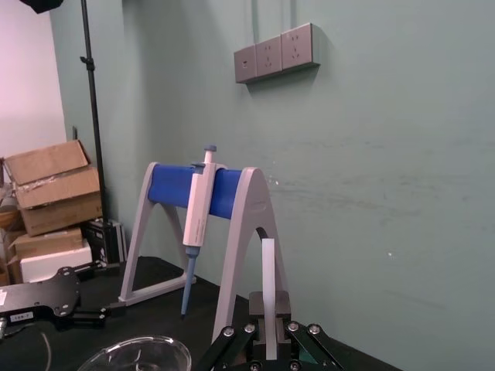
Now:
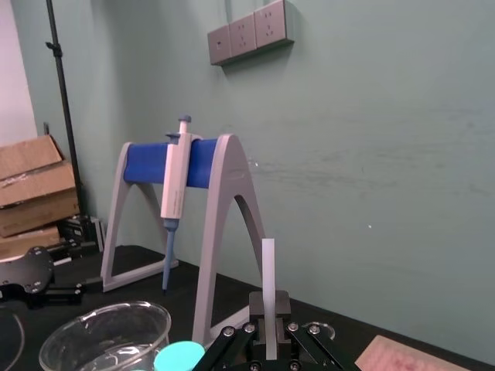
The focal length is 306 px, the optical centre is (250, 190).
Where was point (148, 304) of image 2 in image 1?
[170, 340]
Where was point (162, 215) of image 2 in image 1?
[185, 242]
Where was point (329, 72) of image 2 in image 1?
[354, 97]
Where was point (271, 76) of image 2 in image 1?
[296, 97]
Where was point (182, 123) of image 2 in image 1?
[207, 153]
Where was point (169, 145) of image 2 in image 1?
[194, 174]
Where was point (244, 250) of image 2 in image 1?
[260, 266]
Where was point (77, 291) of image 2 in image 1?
[102, 316]
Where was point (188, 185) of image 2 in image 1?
[210, 213]
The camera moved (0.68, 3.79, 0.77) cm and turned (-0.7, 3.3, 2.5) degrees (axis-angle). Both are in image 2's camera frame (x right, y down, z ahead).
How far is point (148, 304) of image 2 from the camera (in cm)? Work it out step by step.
In image 1: (170, 340)
Lens distortion: small
Corrected for the turn = (170, 340) rotated by (0.7, -3.3, -2.5) degrees = (158, 342)
Disparity in y = 342 - 304 = 38 px
Pixels from centre = 342 - 190 = 152 px
Depth = (focal length · move down - pixels from centre · move ahead) / disparity = (306 · 3.79 - 152 · 0.77) / 38 = (1159.74 - 117.04) / 38 = 1042.7 / 38 = 27.4 cm
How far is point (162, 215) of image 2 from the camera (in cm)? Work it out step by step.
In image 1: (185, 242)
Lens distortion: small
Corrected for the turn = (185, 242) rotated by (0.7, -3.3, -2.5) degrees = (169, 242)
Disparity in y = 242 - 215 = 27 px
Pixels from centre = 242 - 190 = 52 px
Depth = (focal length · move down - pixels from centre · move ahead) / disparity = (306 · 3.79 - 52 · 0.77) / 27 = (1159.74 - 40.04) / 27 = 1119.7 / 27 = 41.5 cm
